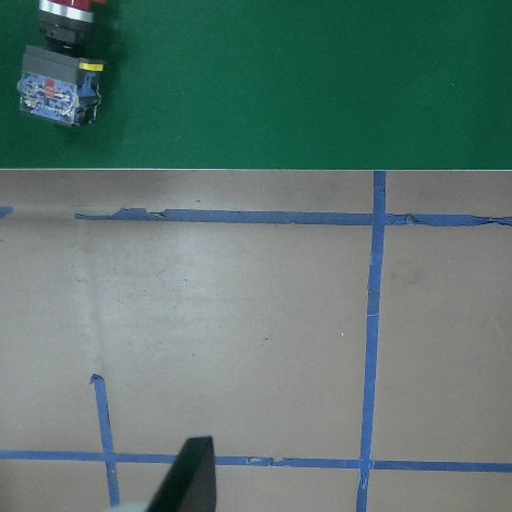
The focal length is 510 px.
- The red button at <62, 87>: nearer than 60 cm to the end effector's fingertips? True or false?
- True.
